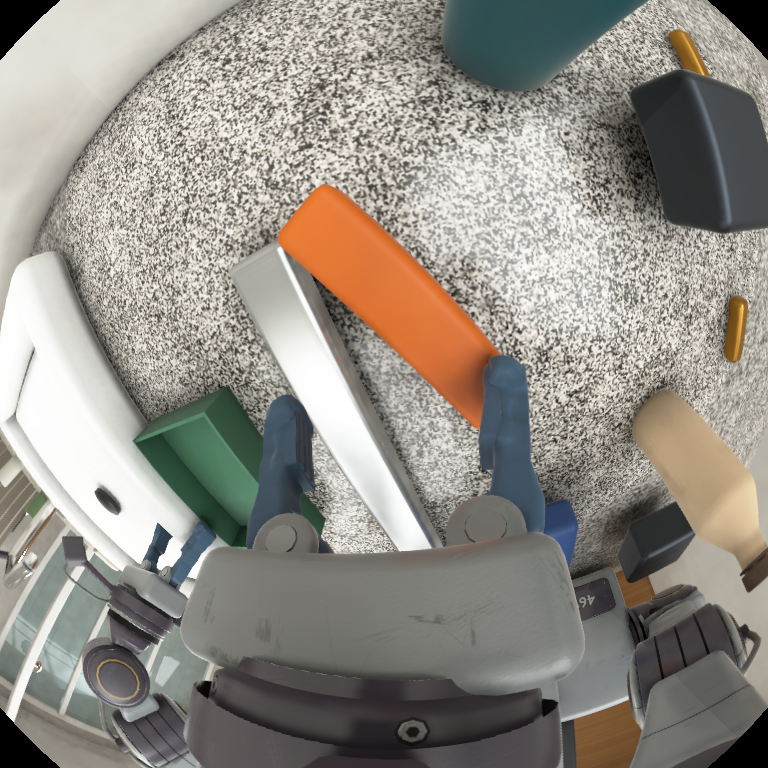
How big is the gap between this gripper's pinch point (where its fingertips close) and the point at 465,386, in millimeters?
30

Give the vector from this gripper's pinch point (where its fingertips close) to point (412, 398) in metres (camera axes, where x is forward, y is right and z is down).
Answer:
(0.074, 0.015, 0.004)

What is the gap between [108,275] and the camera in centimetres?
16.6

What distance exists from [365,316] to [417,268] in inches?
1.02

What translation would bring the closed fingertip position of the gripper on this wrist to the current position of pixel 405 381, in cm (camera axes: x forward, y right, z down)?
(6.9, 1.0, -0.7)

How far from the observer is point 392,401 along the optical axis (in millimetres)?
200

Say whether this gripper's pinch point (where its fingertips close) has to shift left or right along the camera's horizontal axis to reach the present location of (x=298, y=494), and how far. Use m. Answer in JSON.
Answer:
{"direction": "left", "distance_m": 0.032}

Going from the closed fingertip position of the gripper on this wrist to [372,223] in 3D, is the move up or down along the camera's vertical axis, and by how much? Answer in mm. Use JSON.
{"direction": "up", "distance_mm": 61}

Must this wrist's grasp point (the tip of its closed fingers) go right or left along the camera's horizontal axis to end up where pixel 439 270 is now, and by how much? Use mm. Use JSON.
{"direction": "right", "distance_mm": 27}

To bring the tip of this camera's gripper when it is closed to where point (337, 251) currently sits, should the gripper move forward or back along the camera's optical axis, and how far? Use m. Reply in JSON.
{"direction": "back", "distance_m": 0.025}

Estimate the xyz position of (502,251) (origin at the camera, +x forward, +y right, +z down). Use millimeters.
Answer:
(146, 65, -72)

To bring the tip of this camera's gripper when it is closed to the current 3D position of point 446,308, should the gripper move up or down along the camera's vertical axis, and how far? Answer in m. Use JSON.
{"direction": "up", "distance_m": 0.032}

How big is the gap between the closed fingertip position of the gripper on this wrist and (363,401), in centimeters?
6.2

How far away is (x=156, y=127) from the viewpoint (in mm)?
110

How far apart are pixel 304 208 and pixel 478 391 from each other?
0.318 ft

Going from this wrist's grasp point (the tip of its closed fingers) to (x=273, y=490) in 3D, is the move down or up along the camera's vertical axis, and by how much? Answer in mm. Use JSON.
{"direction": "down", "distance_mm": 28}

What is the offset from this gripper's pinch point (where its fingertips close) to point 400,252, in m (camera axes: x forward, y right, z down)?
(-0.025, 0.002, -0.051)

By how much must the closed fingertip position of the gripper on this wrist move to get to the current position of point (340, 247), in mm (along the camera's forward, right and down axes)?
(-26, -18, -52)

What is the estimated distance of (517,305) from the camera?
0.525ft

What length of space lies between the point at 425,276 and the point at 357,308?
0.089 ft
